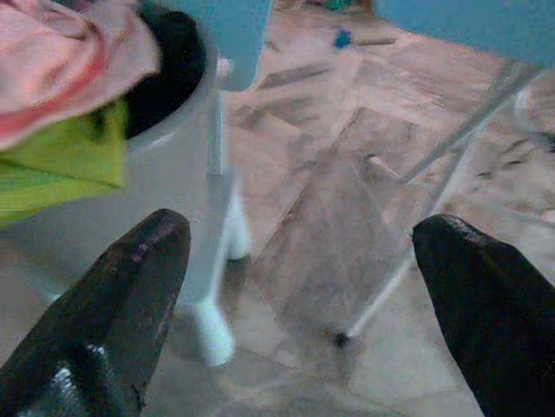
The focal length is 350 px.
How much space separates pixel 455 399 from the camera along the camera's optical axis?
2.282ft

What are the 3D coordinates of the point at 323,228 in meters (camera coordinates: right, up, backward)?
(0.113, -0.060, -0.905)

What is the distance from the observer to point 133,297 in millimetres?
64

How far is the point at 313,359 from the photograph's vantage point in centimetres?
72.1

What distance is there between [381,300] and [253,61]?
59.6cm

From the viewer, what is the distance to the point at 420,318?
788 millimetres

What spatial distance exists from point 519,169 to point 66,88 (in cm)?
123.3

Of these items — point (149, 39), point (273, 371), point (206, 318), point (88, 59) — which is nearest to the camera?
point (88, 59)

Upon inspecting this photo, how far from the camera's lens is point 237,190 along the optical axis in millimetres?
659

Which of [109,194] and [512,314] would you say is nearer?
[512,314]

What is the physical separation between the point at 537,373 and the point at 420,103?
1330mm

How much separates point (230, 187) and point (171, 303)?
0.549m

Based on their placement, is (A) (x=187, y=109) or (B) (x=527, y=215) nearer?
(A) (x=187, y=109)

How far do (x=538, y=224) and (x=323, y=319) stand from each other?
672mm

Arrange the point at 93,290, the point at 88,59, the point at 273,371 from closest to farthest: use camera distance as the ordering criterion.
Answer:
the point at 93,290, the point at 88,59, the point at 273,371

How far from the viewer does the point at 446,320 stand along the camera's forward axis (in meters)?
0.086

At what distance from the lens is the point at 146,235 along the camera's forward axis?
0.077 metres

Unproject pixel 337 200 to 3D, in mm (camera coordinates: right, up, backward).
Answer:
(160, 13, -958)

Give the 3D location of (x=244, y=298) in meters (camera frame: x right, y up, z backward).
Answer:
(-0.076, -0.209, -0.785)

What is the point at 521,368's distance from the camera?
0.204 ft

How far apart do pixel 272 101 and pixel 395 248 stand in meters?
0.634

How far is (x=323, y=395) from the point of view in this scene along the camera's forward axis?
68.1cm

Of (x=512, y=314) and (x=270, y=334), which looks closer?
(x=512, y=314)
